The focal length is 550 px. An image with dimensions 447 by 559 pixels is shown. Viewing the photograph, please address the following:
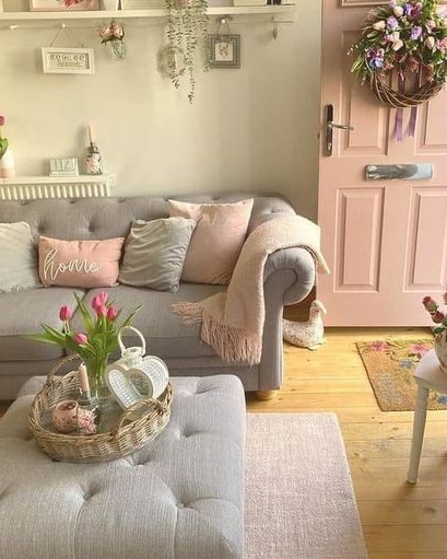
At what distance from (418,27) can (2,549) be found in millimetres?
2448

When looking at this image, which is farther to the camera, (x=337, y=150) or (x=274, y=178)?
(x=274, y=178)

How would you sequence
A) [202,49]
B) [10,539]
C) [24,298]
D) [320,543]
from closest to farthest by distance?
[10,539], [320,543], [24,298], [202,49]

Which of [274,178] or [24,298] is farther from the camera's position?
[274,178]

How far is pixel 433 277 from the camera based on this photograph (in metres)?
2.90

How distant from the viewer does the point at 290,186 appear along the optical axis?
3251mm

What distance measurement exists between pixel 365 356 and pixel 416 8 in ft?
5.39

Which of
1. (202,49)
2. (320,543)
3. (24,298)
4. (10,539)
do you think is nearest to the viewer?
(10,539)

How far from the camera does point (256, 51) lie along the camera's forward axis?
119 inches

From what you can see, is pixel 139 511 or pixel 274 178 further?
pixel 274 178

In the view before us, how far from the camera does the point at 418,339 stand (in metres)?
2.94

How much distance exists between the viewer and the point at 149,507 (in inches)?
54.5

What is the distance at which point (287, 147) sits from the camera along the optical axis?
318 centimetres

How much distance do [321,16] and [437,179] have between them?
3.27 feet

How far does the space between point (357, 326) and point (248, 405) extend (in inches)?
36.7

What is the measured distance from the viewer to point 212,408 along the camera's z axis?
1762mm

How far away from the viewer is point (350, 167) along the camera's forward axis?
2.76 meters

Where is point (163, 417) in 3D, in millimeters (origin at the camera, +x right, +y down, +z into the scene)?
(-181, 415, 1653)

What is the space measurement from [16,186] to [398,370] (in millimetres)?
2330

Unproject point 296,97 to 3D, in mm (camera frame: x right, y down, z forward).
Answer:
(419, -1038, 3101)

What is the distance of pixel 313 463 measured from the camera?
204 centimetres

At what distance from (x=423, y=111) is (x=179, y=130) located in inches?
53.1

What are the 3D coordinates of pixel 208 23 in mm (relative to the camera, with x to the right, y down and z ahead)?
(-83, -1400, 2978)
